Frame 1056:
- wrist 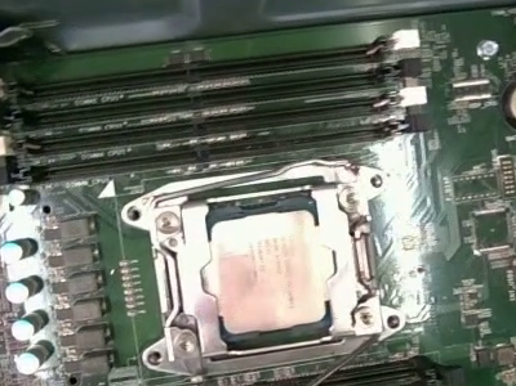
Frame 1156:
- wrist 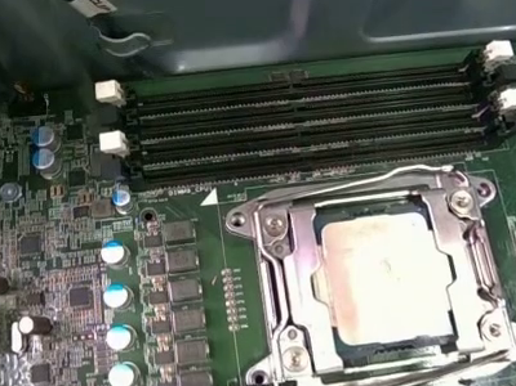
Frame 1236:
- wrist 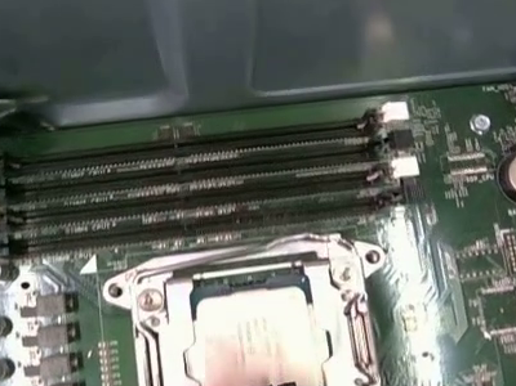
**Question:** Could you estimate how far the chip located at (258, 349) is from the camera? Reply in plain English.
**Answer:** Close to 0.173 m.

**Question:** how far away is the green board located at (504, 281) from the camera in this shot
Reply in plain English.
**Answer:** The green board located at (504, 281) sits about 0.193 m away.

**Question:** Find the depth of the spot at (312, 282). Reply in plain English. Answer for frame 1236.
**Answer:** Maybe 0.180 m.

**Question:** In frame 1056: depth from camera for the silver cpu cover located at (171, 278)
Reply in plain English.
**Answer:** Roughly 0.189 m from the viewpoint.

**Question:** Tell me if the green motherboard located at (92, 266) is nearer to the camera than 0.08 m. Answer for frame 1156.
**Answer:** no

